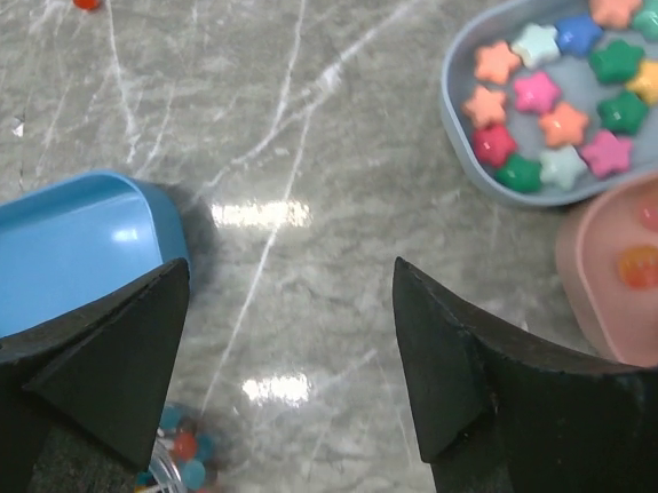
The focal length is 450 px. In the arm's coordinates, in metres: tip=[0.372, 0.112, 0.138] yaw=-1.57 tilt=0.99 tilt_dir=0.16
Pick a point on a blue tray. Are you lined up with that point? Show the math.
Blue tray: pixel (24, 261)
Going straight down, the gripper lands at: (346, 265)
Gap right in the picture: about -0.226 m
Gap up in the picture: about 0.002 m
Picture right, in the arm's axes = (cos(yaw), sin(yaw)) = (cos(-1.57), sin(-1.57)) = (0.001, -1.000)
Picture up, in the arm's axes = (-sin(yaw), cos(yaw)) = (1.000, 0.001)
Move = gap right * picture right + gap up * picture up = -0.226 * (0.001, -1.000) + 0.002 * (1.000, 0.001) = (0.002, 0.226) m
Goal = tip + move = (0.372, 0.112) + (0.002, 0.226) = (0.374, 0.338) m
Distance to move = sqrt(0.002^2 + 0.226^2) = 0.226 m
Lined up (within 0.02 m)? 0.226 >= 0.02, so no
